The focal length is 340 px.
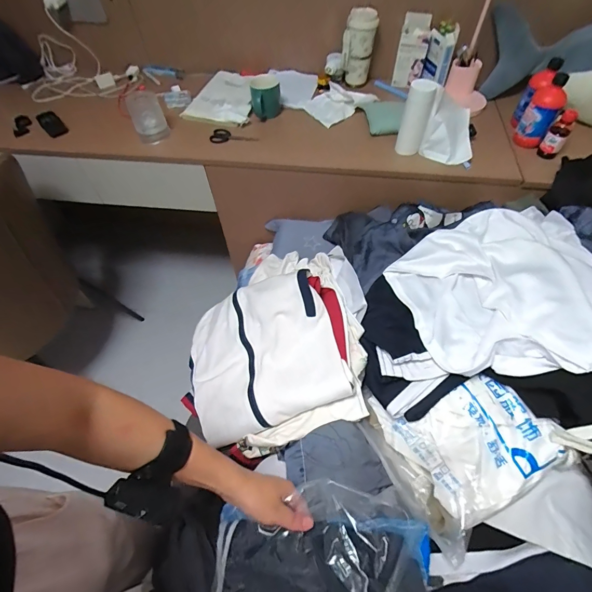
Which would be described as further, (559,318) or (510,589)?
(559,318)

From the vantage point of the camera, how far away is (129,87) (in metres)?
1.130

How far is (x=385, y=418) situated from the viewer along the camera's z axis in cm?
58.9

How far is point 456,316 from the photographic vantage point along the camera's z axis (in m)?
0.613

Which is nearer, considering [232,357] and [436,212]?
[232,357]

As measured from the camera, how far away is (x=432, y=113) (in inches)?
31.88

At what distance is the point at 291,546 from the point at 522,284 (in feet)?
1.874

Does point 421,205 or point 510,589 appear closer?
point 510,589

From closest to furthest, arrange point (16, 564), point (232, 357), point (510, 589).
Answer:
point (16, 564)
point (510, 589)
point (232, 357)

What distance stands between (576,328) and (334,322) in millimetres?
382

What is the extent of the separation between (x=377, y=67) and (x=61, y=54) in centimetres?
104.2

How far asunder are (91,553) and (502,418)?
0.614 meters

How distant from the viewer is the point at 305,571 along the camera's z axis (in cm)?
42.9

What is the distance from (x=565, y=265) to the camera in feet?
1.996

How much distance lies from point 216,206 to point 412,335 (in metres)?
0.719

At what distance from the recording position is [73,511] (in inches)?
18.01

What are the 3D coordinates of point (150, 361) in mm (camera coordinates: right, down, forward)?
(-661, 298, 1540)

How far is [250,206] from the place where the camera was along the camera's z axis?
103.6 cm

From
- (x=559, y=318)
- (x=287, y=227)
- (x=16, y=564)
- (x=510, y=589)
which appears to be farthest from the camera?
(x=287, y=227)

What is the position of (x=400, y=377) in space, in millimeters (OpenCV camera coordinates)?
(178, 138, 577)

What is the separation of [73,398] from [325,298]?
466 mm

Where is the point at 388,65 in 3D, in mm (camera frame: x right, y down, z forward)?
(304, -761, 1120)

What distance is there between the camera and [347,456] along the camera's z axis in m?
0.520
